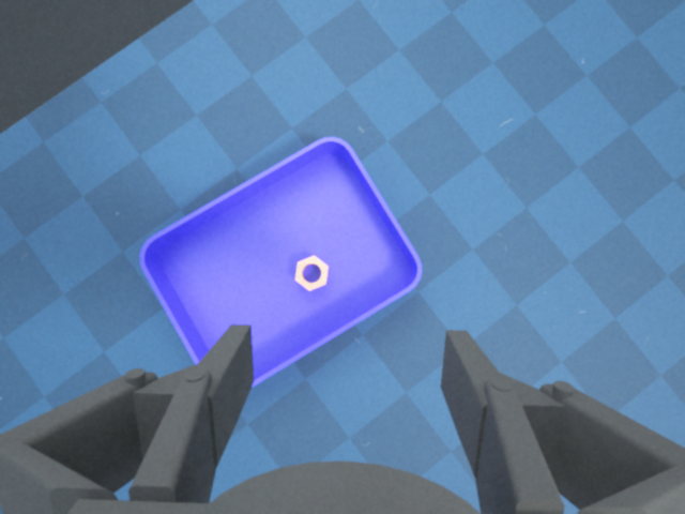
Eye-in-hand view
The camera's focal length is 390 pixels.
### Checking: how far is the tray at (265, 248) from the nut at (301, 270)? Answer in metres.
0.030 metres

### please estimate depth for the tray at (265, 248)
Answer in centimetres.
25.4 centimetres

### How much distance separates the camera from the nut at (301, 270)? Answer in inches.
9.5 inches

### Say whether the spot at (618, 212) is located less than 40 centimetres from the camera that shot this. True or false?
true

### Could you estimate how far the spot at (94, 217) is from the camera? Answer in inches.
10.1 inches

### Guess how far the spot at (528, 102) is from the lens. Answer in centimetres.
26.7 centimetres

